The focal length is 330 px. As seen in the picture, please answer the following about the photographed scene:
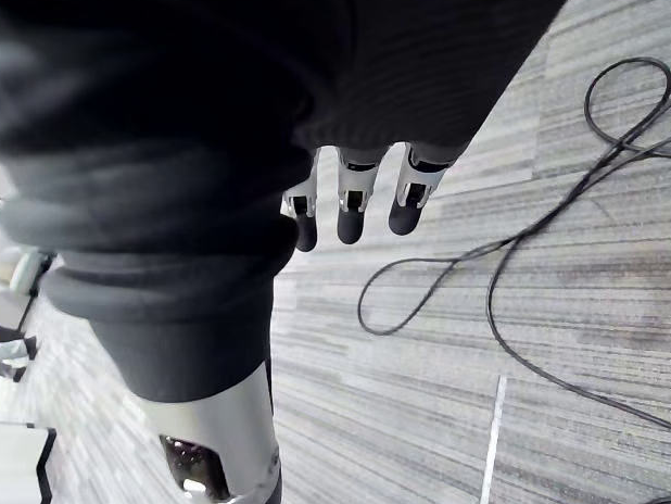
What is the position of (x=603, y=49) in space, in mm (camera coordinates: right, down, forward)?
(436, -330, 557)

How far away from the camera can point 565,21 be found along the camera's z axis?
24.43 inches

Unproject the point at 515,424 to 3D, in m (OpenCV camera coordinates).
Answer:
(0.247, 0.237, 0.452)

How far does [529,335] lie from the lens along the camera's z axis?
0.481 m

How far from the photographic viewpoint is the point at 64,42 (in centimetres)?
3.3

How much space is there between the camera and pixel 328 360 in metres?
0.711

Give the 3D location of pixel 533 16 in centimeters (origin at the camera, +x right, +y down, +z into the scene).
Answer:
(3.4, -4.1, 6.0)

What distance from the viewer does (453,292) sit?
1.901ft

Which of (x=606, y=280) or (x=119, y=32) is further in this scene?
(x=606, y=280)

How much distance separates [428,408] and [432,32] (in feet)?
1.894

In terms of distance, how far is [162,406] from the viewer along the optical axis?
0.199 ft

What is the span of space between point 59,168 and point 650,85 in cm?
70.2

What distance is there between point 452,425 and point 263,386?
528mm

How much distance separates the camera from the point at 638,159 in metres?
0.472

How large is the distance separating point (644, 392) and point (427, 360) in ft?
0.893

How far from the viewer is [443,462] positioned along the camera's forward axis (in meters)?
0.491

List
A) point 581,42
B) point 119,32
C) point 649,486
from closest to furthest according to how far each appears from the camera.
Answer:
point 119,32 → point 649,486 → point 581,42

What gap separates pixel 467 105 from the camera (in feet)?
0.267

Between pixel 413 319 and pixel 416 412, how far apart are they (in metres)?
0.157

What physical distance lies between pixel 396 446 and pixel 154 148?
0.620 m

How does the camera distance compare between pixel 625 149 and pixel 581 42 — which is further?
pixel 581 42

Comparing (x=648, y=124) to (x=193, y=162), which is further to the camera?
(x=648, y=124)

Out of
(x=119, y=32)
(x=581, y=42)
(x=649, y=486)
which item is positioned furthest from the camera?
(x=581, y=42)
